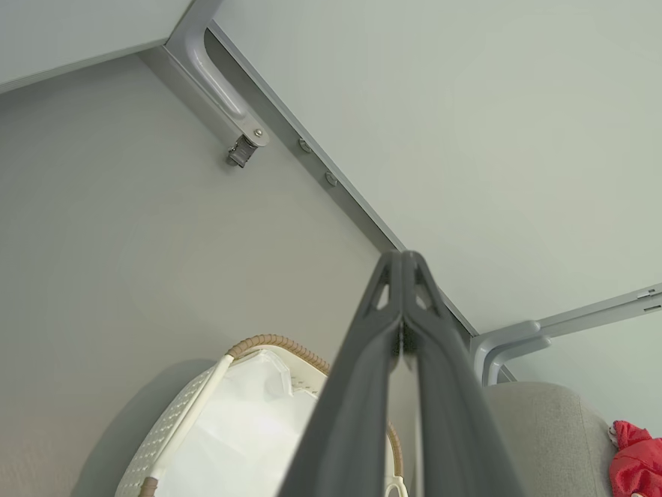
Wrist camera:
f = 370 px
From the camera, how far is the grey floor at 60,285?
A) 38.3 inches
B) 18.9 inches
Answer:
B)
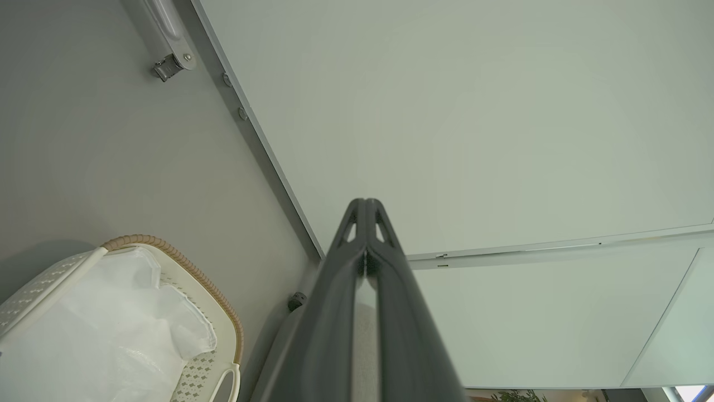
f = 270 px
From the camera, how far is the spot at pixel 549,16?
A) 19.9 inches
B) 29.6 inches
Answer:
A)
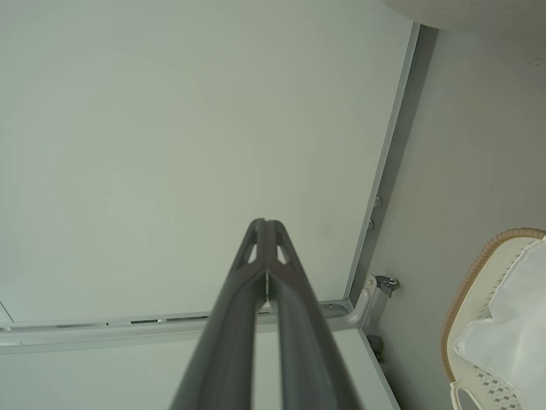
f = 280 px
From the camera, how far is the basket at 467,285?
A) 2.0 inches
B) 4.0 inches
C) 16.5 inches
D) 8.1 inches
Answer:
C)
